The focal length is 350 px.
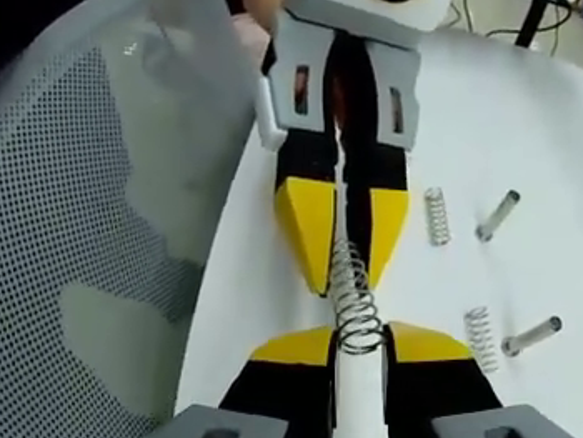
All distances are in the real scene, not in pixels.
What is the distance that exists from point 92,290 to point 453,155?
346 mm

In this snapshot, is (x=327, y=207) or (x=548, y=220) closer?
(x=327, y=207)

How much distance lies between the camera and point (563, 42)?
2.264 meters

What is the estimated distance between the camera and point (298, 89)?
15.5cm

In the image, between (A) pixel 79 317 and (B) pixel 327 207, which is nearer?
(B) pixel 327 207

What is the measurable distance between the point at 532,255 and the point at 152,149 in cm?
33.7

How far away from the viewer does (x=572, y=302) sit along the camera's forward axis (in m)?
0.238

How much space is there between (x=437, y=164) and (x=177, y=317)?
0.909 ft

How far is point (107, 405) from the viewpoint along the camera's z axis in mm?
193

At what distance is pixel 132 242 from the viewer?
23.8 centimetres

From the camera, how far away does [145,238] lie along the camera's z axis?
0.249 meters

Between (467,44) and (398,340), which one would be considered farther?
(467,44)

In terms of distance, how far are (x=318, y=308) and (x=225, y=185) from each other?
14.7cm

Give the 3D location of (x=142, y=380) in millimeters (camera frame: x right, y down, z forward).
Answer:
(-113, 120, 224)

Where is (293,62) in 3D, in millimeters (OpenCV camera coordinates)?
(0, -72, 151)

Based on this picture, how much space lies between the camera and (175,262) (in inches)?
10.61

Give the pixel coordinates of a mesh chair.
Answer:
(50, 263)

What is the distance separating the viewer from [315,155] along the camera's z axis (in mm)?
149
